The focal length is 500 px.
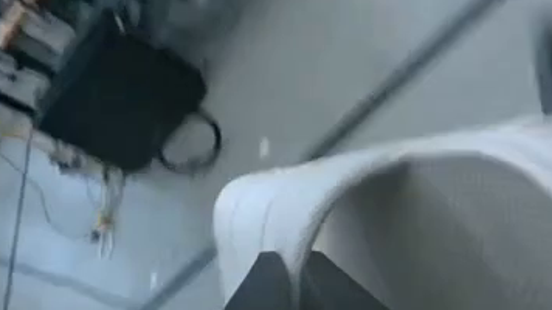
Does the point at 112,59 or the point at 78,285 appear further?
the point at 78,285

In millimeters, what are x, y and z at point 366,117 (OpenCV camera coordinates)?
(289, -120, 1651)

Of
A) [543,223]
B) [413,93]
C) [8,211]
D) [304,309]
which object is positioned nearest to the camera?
[304,309]

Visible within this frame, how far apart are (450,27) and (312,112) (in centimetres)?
53.6

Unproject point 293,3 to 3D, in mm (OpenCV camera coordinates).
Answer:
(74, -660, 2254)

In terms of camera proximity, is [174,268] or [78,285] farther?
[78,285]

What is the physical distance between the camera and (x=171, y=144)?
247.2 centimetres

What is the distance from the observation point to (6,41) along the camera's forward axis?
2.220m

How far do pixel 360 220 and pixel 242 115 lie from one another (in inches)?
80.30

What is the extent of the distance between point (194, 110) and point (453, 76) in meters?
1.296

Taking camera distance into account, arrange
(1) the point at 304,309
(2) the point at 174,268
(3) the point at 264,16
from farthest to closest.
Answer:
(3) the point at 264,16 > (2) the point at 174,268 > (1) the point at 304,309

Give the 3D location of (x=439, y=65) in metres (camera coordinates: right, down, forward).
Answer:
(0.482, -0.262, 1.538)

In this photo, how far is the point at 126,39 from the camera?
2.114m

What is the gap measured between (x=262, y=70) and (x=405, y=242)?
2106mm

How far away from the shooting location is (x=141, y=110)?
2.304m

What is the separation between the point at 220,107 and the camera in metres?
2.304

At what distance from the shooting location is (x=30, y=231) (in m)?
3.332

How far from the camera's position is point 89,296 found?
2408 mm

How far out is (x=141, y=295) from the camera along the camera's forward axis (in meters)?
2.100

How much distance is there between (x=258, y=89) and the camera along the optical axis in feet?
7.088

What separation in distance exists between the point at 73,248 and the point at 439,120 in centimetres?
214.2

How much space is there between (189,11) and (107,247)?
1.328m
